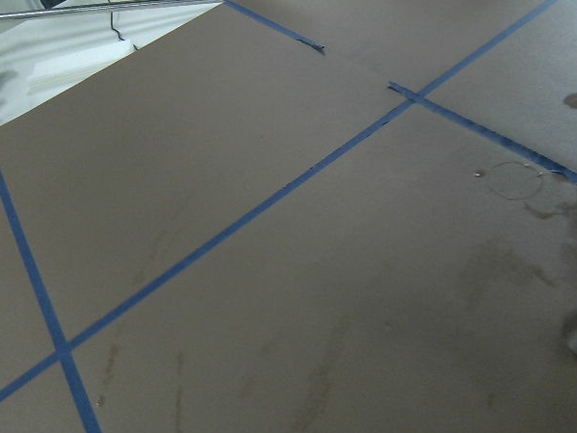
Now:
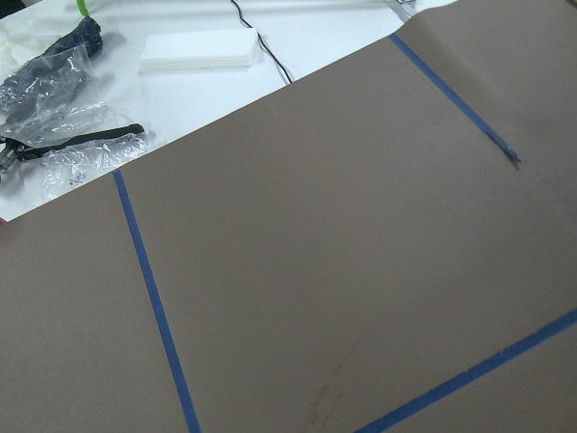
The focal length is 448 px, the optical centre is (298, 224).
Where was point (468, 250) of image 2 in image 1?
[286, 112]
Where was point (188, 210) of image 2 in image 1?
[49, 146]
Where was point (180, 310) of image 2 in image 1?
[36, 214]
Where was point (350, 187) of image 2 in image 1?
[190, 97]
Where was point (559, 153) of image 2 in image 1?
[356, 38]
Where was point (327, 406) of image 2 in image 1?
[165, 244]
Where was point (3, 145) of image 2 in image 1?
out of view
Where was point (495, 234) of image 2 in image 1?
[307, 97]
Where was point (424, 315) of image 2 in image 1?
[249, 162]
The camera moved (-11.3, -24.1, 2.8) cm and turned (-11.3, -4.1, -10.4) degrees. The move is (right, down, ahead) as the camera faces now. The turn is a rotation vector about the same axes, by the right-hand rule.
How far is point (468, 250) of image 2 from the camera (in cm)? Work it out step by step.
Match in image 1: (286, 112)
Lens distortion: small
Without the rotation = (286, 112) rotated by (11.3, 4.1, 10.4) degrees = (349, 15)
Disparity in y = 15 − 250 = -235 px
Pixels from centre = 15 − 224 = -209 px
Depth = (focal length × move down − pixels from centre × move ahead) ÷ disparity = (448 × (-24.1) − (-209) × 2.8) ÷ (-235) = (-10796.8 − (-585.2)) ÷ (-235) = -10211.6 ÷ (-235) = 43.5 cm
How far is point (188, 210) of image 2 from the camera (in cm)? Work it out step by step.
Match in image 1: (49, 146)
Lens distortion: small
Without the rotation = (49, 146) rotated by (11.3, 4.1, 10.4) degrees = (101, 12)
Disparity in y = 12 − 210 = -198 px
Pixels from centre = 12 − 224 = -212 px
Depth = (focal length × move down − pixels from centre × move ahead) ÷ disparity = (448 × (-24.1) − (-212) × 2.8) ÷ (-198) = (-10796.8 − (-593.6)) ÷ (-198) = -10203.2 ÷ (-198) = 51.5 cm
